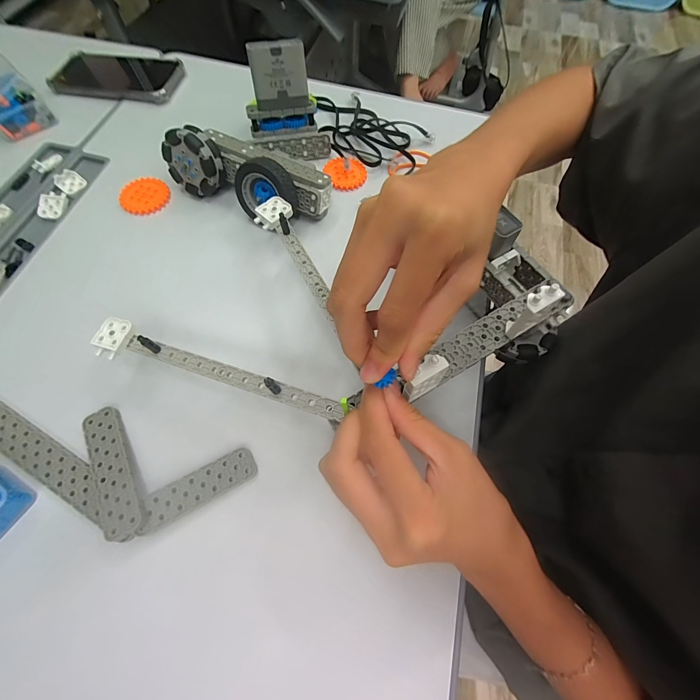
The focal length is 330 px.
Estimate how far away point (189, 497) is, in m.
0.240
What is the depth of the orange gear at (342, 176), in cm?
38.8
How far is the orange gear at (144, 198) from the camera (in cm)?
36.0
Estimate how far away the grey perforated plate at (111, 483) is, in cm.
24.3
